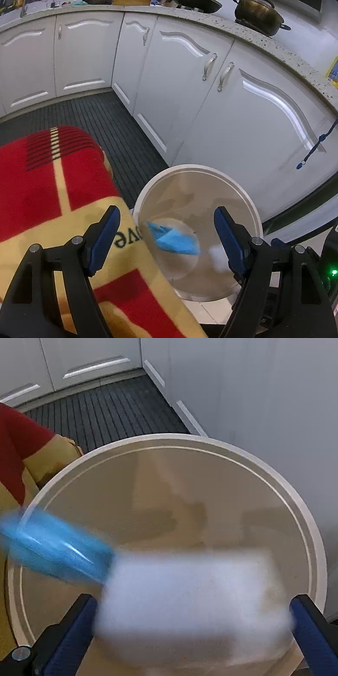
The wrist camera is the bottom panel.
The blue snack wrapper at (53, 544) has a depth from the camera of 17.2 cm.
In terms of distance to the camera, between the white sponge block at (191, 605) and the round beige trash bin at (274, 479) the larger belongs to the round beige trash bin.
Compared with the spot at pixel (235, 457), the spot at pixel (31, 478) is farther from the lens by 4.9 cm.
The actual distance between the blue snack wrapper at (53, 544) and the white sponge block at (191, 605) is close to 11.9 cm.
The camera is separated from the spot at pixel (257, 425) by 48.4 cm.
